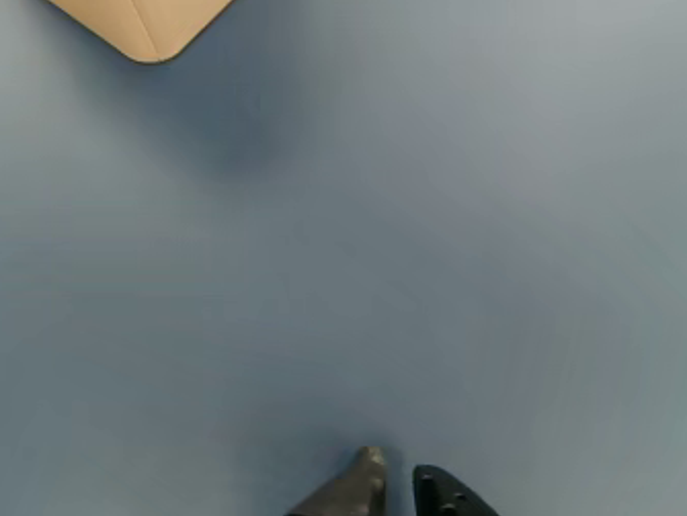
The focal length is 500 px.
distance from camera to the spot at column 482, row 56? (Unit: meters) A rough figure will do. approx. 0.16 m
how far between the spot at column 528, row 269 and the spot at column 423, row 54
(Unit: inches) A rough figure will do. approx. 3 in
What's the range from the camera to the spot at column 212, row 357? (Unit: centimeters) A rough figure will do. approx. 13 cm
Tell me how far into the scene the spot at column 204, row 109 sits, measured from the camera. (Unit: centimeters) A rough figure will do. approx. 16 cm
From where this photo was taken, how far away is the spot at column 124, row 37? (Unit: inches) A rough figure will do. approx. 6 in
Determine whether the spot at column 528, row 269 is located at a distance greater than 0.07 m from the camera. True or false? true
